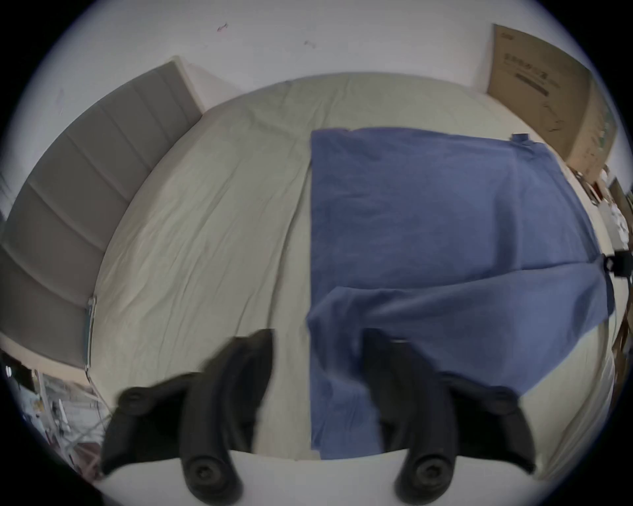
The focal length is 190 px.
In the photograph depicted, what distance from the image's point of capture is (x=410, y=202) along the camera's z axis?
176mm

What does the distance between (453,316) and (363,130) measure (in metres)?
0.286

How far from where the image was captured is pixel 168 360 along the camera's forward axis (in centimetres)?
13.9

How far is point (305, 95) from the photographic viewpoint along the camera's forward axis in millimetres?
400

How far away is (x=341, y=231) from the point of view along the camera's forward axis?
0.568ft

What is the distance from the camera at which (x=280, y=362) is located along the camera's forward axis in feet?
0.421

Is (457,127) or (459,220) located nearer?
(459,220)

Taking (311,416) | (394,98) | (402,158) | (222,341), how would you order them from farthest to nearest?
(394,98)
(402,158)
(222,341)
(311,416)

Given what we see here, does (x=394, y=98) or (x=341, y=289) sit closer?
(x=341, y=289)

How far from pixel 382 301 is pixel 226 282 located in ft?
0.473

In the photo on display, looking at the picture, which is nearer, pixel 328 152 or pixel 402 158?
pixel 402 158

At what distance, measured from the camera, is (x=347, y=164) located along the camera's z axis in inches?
8.56

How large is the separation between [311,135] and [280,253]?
0.216m

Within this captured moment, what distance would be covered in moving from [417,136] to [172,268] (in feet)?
1.327

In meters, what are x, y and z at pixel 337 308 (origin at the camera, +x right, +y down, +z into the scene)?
(0.016, 0.041, 0.138)

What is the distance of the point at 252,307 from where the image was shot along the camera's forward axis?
15.3 centimetres

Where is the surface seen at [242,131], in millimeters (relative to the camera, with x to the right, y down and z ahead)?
(-164, -271, 339)

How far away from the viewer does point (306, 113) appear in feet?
1.065

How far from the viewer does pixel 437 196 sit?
0.174 meters

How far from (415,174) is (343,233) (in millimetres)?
125

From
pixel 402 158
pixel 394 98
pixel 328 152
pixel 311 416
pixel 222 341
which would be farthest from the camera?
pixel 394 98

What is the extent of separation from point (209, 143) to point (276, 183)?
30.8cm

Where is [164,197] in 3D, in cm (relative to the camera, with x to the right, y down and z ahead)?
(-30.7, -11.4, 28.7)
